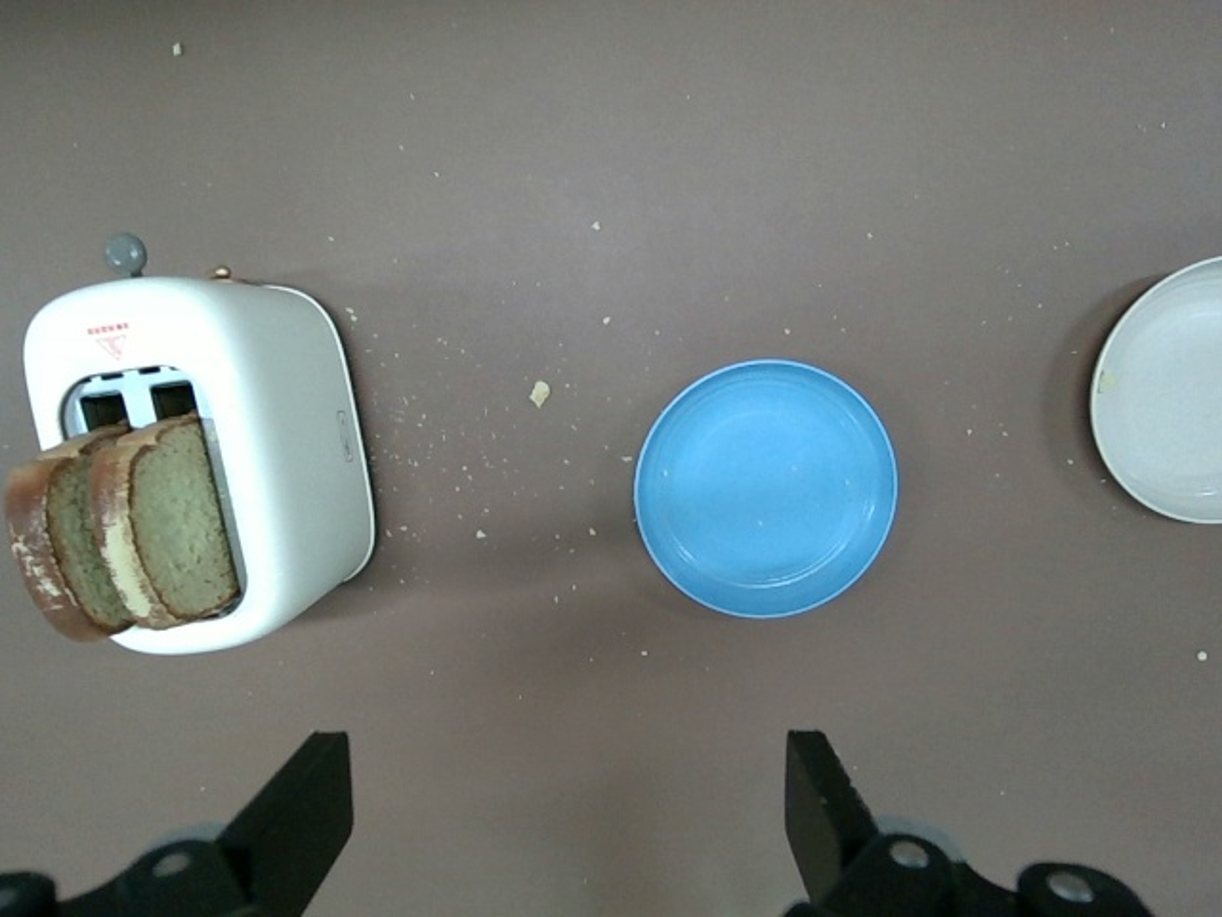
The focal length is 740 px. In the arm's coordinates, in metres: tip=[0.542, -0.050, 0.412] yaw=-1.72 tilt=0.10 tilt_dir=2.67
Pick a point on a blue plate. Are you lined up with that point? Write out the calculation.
Blue plate: pixel (766, 469)
Going straight down, the gripper lands at: (621, 445)
Gap right in the picture ~ 0.112 m
Gap up in the picture ~ -0.020 m
Picture right, in the arm's axes = (cos(yaw), sin(yaw)) = (cos(-1.72), sin(-1.72)) = (-0.149, -0.989)
Picture up, in the arm's axes = (-sin(yaw), cos(yaw)) = (0.989, -0.149)
Move = gap right * picture right + gap up * picture up = 0.112 * (-0.149, -0.989) + (-0.020) * (0.989, -0.149) = (-0.036, -0.108) m
New position = tip + move = (0.542, -0.050) + (-0.036, -0.108) = (0.506, -0.158) m
Length of the move = sqrt((-0.036)**2 + (-0.108)**2) = 0.114 m
Lined up (within 0.02 m)? 0.114 >= 0.02, so no
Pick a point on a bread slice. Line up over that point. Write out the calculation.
Bread slice: pixel (48, 511)
Going straight down, the gripper lands at: (621, 445)
Gap right in the picture ~ -0.274 m
Gap up in the picture ~ 0.007 m (as if seen from straight overhead; perspective puts the point's pixel below the landing spot)
Picture right, in the arm's axes = (cos(yaw), sin(yaw)) = (cos(-1.72), sin(-1.72)) = (-0.149, -0.989)
Picture up, in the arm's axes = (-sin(yaw), cos(yaw)) = (0.989, -0.149)
Move = gap right * picture right + gap up * picture up = -0.274 * (-0.149, -0.989) + 0.007 * (0.989, -0.149) = (0.048, 0.270) m
New position = tip + move = (0.542, -0.050) + (0.048, 0.270) = (0.590, 0.220) m
Length of the move = sqrt(0.048**2 + 0.270**2) = 0.274 m
Already lined up (within 0.02 m)? 0.274 >= 0.02, so no
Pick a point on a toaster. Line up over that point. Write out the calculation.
Toaster: pixel (138, 348)
Going straight down, the gripper lands at: (621, 445)
Gap right in the picture ~ -0.265 m
Gap up in the picture ~ 0.083 m
Picture right, in the arm's axes = (cos(yaw), sin(yaw)) = (cos(-1.72), sin(-1.72)) = (-0.149, -0.989)
Picture up, in the arm's axes = (-sin(yaw), cos(yaw)) = (0.989, -0.149)
Move = gap right * picture right + gap up * picture up = -0.265 * (-0.149, -0.989) + 0.083 * (0.989, -0.149) = (0.122, 0.250) m
New position = tip + move = (0.542, -0.050) + (0.122, 0.250) = (0.664, 0.200) m
Length of the move = sqrt(0.122**2 + 0.250**2) = 0.278 m
Already lined up (within 0.02 m)? 0.278 >= 0.02, so no
